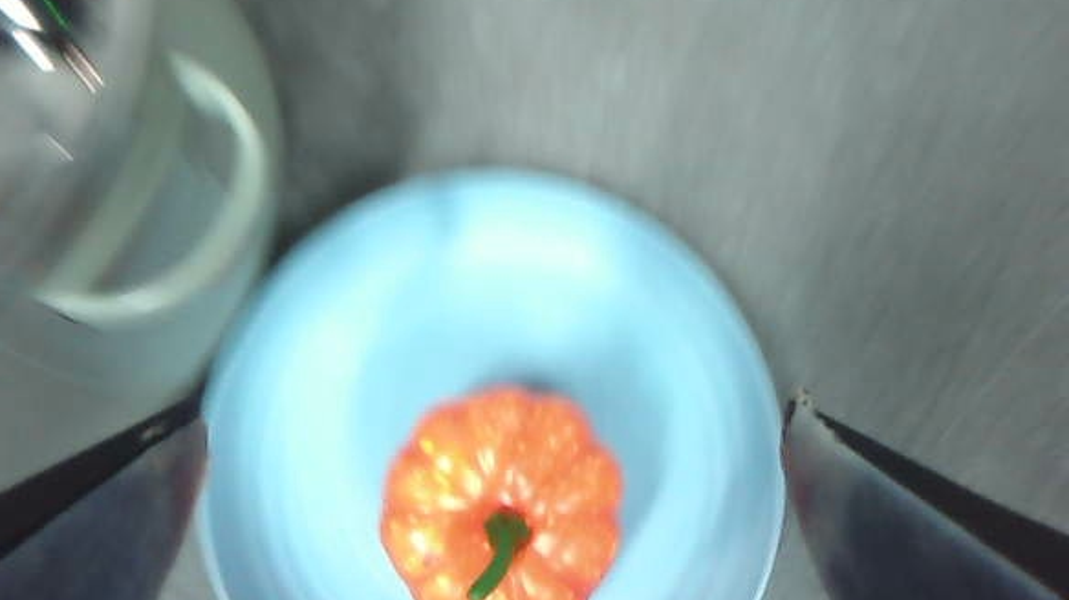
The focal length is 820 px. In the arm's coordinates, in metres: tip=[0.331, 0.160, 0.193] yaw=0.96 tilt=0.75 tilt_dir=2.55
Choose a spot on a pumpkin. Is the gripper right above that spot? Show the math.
Pumpkin: pixel (502, 531)
Going straight down, the gripper lands at: (501, 498)
Gap right in the image ≈ 0.000 m
Gap up in the image ≈ -0.009 m
Image right, in the arm's axes = (cos(yaw), sin(yaw)) = (cos(0.96), sin(0.96)) = (0.574, 0.819)
Image up, in the arm's axes = (-sin(yaw), cos(yaw)) = (-0.819, 0.574)
Move = gap right · image right + gap up · image up = 0.000 · (0.574, 0.819) + (-0.009) · (-0.819, 0.574) = (0.007, -0.005) m
Goal = tip + move = (0.331, 0.160) + (0.007, -0.005) = (0.338, 0.155) m
Length of the move = √(0.007² + (-0.005)²) = 0.009 m
Lined up (within 0.02 m)? 0.009 < 0.02, so yes
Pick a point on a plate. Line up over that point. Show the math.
Plate: pixel (484, 284)
Going straight down, the gripper lands at: (501, 498)
Gap right in the image ≈ -0.008 m
Gap up in the image ≈ 0.085 m
Image right, in the arm's axes = (cos(yaw), sin(yaw)) = (cos(0.96), sin(0.96)) = (0.574, 0.819)
Image up, in the arm's axes = (-sin(yaw), cos(yaw)) = (-0.819, 0.574)
Move = gap right · image right + gap up · image up = -0.008 · (0.574, 0.819) + 0.085 · (-0.819, 0.574) = (-0.074, 0.042) m
Goal = tip + move = (0.331, 0.160) + (-0.074, 0.042) = (0.257, 0.202) m
Length of the move = √((-0.074)² + 0.042²) = 0.085 m
Lined up before the move (within 0.02 m)? 0.085 ≥ 0.02, so no
